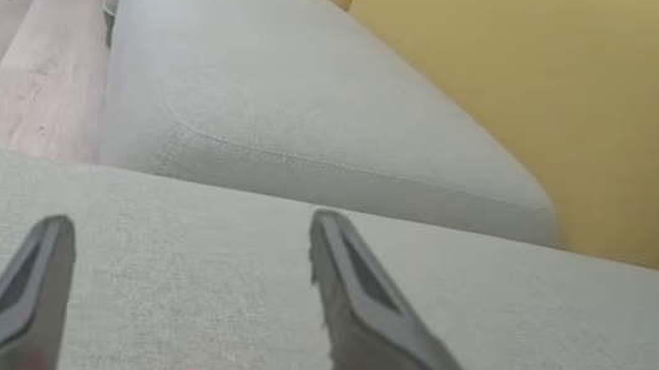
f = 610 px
**Quick one: the surface at (532, 343) or the surface at (34, 101), which is farther out from the camera?**
the surface at (34, 101)

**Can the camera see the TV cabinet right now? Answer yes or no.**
no

**In three-dimensional space, how far apart are the surface at (614, 310) and the backrest seen at (635, 67), in cm? Roughly is fine. Say it as you would aloud. Answer skip if you can't see it.**
forty-six centimetres

